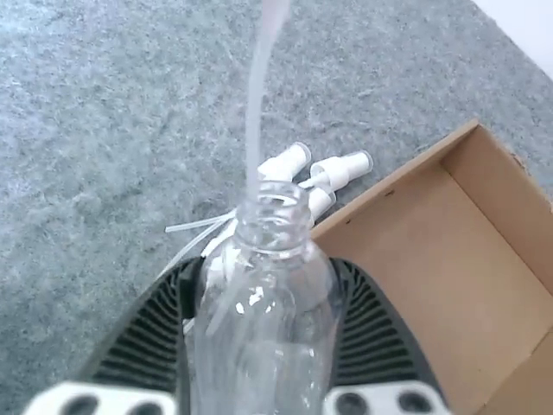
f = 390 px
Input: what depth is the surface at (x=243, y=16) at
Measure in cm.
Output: It's about 31.6cm away.
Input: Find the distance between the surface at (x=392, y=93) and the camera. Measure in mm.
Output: It's roughly 318mm from the lens.
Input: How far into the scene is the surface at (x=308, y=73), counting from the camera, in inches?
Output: Maybe 12.1in.
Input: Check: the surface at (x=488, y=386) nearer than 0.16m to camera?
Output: no
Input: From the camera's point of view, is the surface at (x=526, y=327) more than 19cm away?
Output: yes
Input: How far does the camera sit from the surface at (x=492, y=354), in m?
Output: Maybe 0.264m.
